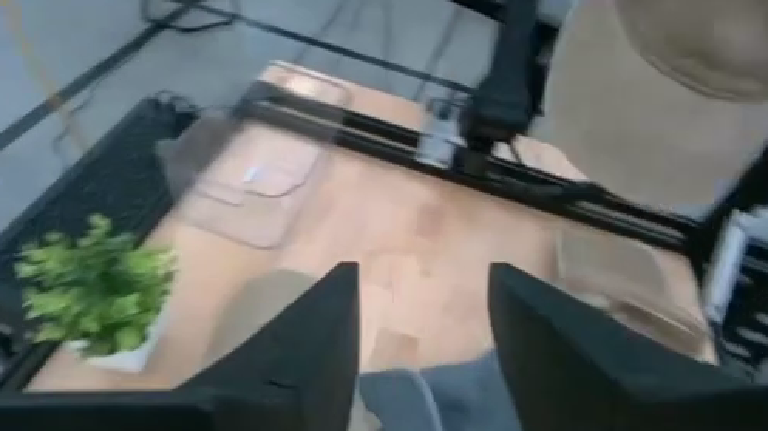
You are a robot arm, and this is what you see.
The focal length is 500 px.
[request] In this image, is the potted plant less than 80 cm from the tips of the fingers? Reply YES or NO.
[reply] YES.
